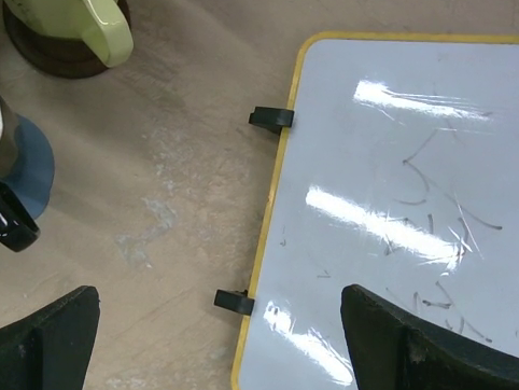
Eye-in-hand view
end effector advance needed to reach the whiteboard at (409, 199):
134 millimeters
end effector advance needed to reach the grey-blue coaster at (34, 167):
163 millimeters
sideways alignment to the whiteboard at (409, 199):
Right 135 millimeters
the grey-blue coaster at (34, 167) lateral side relative to the gripper:
Left
